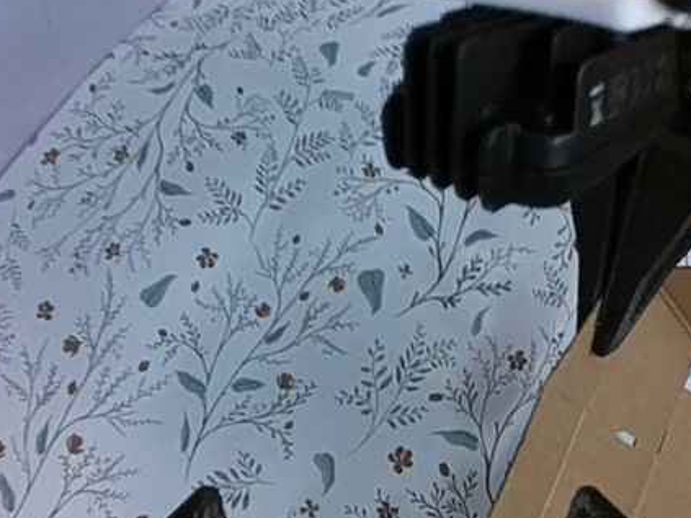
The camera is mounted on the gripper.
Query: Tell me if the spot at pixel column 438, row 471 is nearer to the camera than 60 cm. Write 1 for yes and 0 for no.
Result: 1
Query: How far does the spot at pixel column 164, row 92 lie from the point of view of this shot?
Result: 47.5 cm
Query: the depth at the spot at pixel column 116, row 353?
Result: 38.6 cm
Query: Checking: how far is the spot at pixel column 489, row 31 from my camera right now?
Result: 6.9 cm
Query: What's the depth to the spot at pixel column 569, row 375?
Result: 15.9 cm
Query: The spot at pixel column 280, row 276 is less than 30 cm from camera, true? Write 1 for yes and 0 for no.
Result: 0
